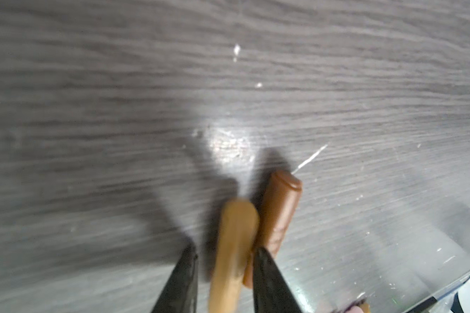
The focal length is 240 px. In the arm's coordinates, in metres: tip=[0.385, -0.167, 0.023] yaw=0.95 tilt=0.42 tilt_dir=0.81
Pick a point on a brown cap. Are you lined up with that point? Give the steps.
Brown cap: pixel (277, 214)
Where the gripper would land: (221, 263)
Error right in the image ≈ 0.021 m
Error up in the image ≈ 0.021 m
Image right, in the arm's axes = (cos(yaw), sin(yaw)) = (cos(0.95), sin(0.95)) = (0.582, 0.813)
Image up, in the arm's axes = (-sin(yaw), cos(yaw)) = (-0.813, 0.582)
Move = error right * image right + error up * image up = 0.021 * (0.582, 0.813) + 0.021 * (-0.813, 0.582) = (-0.005, 0.029) m
Goal = tip + move = (0.385, -0.167) + (-0.005, 0.029) = (0.380, -0.138) m
Distance to move = sqrt((-0.005)^2 + 0.029^2) = 0.029 m
Lined up (within 0.02 m)? 0.029 >= 0.02, so no
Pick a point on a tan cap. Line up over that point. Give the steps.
Tan cap: pixel (230, 255)
Where the gripper would land: (221, 263)
Error right in the image ≈ 0.002 m
Error up in the image ≈ 0.008 m
Image right, in the arm's axes = (cos(yaw), sin(yaw)) = (cos(0.95), sin(0.95)) = (0.582, 0.813)
Image up, in the arm's axes = (-sin(yaw), cos(yaw)) = (-0.813, 0.582)
Move = error right * image right + error up * image up = 0.002 * (0.582, 0.813) + 0.008 * (-0.813, 0.582) = (-0.005, 0.006) m
Goal = tip + move = (0.385, -0.167) + (-0.005, 0.006) = (0.380, -0.161) m
Distance to move = sqrt((-0.005)^2 + 0.006^2) = 0.008 m
Lined up before moving (within 0.02 m)? 0.008 < 0.02, so yes
